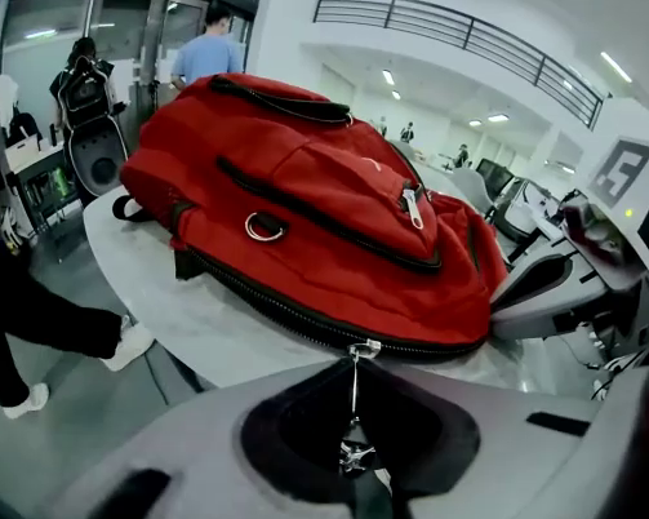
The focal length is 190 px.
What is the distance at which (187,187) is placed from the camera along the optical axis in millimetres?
138

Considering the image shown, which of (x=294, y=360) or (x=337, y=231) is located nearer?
(x=294, y=360)

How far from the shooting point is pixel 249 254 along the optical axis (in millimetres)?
136

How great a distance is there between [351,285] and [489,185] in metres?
2.851

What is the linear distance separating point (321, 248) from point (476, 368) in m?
0.159

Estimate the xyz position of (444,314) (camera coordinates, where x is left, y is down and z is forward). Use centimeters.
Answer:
(-9.0, 4.2, 12.8)

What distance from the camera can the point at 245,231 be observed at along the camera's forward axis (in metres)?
0.149

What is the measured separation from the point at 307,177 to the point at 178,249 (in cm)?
12.0

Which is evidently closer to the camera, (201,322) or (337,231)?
(201,322)

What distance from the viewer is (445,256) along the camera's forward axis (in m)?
0.162

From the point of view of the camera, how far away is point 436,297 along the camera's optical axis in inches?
5.41

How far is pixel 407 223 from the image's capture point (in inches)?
6.11

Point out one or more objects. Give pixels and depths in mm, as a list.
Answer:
- black zipper track [259,304]: 124 mm

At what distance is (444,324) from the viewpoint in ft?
0.413

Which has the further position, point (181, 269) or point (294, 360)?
point (181, 269)

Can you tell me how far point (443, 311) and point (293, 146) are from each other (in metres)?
0.175

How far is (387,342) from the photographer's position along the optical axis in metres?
0.114

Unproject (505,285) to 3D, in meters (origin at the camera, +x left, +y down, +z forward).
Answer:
(-0.170, 0.025, 0.138)
